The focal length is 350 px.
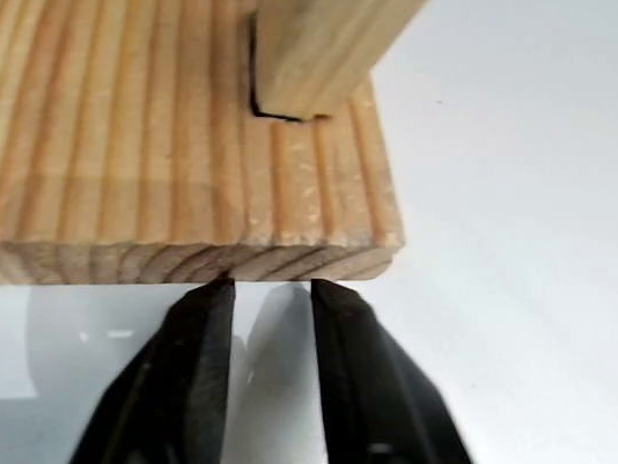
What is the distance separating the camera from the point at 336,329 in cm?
7.1

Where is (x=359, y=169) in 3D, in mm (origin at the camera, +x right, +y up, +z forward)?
(14, 17, 102)

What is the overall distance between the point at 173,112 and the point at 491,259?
0.369 feet

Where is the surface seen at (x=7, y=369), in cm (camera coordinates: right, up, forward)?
(-8.0, -3.6, 8.6)

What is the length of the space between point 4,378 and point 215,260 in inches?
2.51

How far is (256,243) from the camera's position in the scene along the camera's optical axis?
3.42 inches

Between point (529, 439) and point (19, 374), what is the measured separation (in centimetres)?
14.5

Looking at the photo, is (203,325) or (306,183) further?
(306,183)

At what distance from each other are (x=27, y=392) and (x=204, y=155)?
7.8 centimetres

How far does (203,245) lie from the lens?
0.278 ft

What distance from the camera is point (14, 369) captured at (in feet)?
0.28

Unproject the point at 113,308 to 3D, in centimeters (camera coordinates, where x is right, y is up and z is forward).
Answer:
(-5.6, -2.2, 9.6)

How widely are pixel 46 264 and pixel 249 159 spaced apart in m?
0.06

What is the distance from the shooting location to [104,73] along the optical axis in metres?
0.10

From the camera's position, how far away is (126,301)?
98 millimetres

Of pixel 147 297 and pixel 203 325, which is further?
pixel 147 297

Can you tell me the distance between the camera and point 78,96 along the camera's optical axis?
0.09m

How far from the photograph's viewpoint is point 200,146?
95 millimetres

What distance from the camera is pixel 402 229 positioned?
97 mm

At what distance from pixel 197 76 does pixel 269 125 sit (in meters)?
0.03
